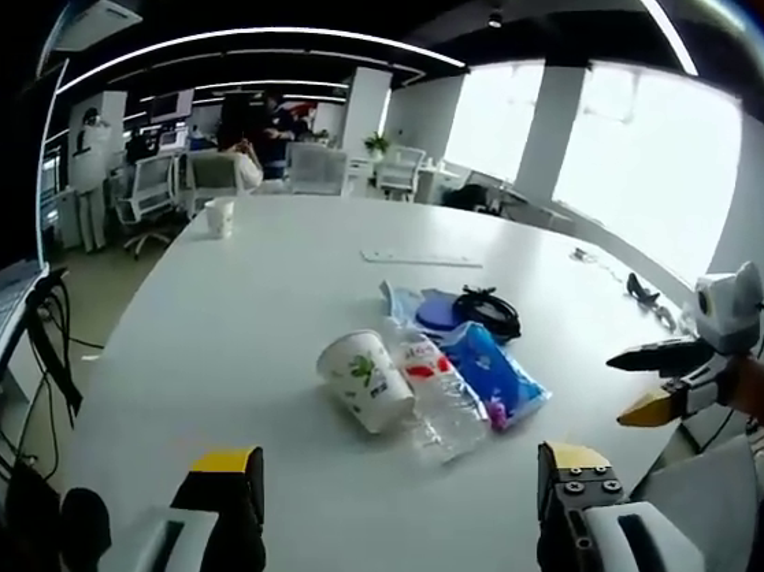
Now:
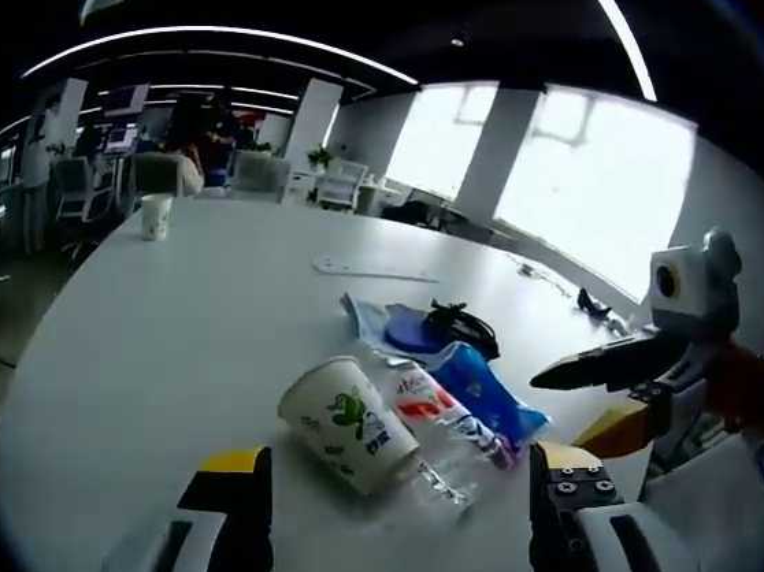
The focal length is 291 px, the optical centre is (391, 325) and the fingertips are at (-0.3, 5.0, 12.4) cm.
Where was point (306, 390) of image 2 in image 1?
[335, 352]
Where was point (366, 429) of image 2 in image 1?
[372, 380]
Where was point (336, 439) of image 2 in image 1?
[352, 387]
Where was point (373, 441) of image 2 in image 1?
[375, 389]
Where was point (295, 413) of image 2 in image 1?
[326, 368]
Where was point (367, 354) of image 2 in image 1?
[393, 329]
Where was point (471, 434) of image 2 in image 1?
[460, 393]
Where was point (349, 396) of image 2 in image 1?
[364, 357]
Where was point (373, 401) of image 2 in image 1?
[381, 362]
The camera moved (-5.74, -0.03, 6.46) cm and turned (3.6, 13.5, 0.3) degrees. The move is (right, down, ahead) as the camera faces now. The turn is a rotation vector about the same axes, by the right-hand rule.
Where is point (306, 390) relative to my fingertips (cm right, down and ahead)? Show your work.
Same point in image 1: (335, 352)
Lens distortion: small
With the camera's turn undone = (335, 352) rotated by (-3.6, -13.5, -0.3) degrees = (258, 374)
Disparity in x = 258 − 306 = -48 px
Pixels from centre = 258 − 391 = -133 px
Depth = (focal length × move right − pixels from centre × move ahead) / disparity = (291 × (-5.74) − (-133) × 6.46) / (-48) = (-1670.34 − (-859.18)) / (-48) = -811.16 / (-48) = 16.9 cm
Right of the camera ≈ -5.2 cm
Down from the camera ≈ 4.0 cm
From the fingertips = (right, down, depth) − fingertips = (-5.2, 4.0, 16.9) − (-0.3, 5.0, 12.4) = (-4.9, -1.0, 4.5) cm
Is that point where the fingertips would close? no
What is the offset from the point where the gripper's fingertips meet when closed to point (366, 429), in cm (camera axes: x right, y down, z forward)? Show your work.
Same point in image 1: (372, 380)
Lens distortion: small
With the camera's turn undone = (372, 380) rotated by (-3.6, -13.5, -0.3) degrees = (300, 403)
Disparity in x = 300 − 366 = -66 px
Pixels from centre = 300 − 391 = -91 px
Depth = (focal length × move right − pixels from centre × move ahead) / disparity = (291 × (-5.74) − (-91) × 6.46) / (-66) = (-1670.34 − (-587.86)) / (-66) = -1082.48 / (-66) = 16.4 cm
Right of the camera ≈ -1.5 cm
Down from the camera ≈ 6.1 cm
From the fingertips = (right, down, depth) − fingertips = (-1.5, 6.1, 16.4) − (-0.3, 5.0, 12.4) = (-1.2, 1.1, 4.0) cm
Is that point where the fingertips would close? no
